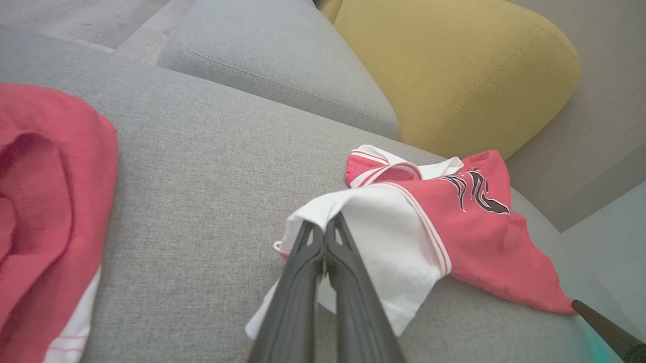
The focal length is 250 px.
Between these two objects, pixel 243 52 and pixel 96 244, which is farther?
pixel 243 52

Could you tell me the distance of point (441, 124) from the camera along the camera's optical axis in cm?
60.3

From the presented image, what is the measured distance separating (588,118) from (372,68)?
62.8 cm

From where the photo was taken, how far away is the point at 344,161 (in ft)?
0.949

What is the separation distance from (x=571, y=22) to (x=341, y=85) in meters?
0.685

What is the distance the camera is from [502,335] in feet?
0.697

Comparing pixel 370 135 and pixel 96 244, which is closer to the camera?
pixel 96 244

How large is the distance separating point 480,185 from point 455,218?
0.118 meters

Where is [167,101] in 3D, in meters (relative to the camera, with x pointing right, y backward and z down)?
(-0.151, -0.236, -0.089)

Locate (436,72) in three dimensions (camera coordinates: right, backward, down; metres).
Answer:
(0.289, -0.621, -0.305)

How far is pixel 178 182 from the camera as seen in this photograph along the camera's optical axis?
6.87 inches

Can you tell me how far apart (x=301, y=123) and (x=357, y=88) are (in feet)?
1.116

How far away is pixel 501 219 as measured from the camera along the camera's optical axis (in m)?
0.260

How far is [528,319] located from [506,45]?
20.93 inches

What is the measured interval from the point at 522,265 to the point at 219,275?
31.5 centimetres

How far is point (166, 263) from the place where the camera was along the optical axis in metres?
0.137

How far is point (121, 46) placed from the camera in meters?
0.904

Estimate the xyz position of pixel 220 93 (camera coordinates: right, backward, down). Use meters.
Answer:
(-0.122, -0.292, -0.118)

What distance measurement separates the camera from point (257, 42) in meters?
0.502

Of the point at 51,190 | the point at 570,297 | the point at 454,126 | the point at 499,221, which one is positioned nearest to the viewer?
the point at 51,190

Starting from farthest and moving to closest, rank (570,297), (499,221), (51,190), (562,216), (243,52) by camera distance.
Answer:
1. (562,216)
2. (243,52)
3. (570,297)
4. (499,221)
5. (51,190)

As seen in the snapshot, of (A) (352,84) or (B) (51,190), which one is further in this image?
(A) (352,84)

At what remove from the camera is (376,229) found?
4.93 inches
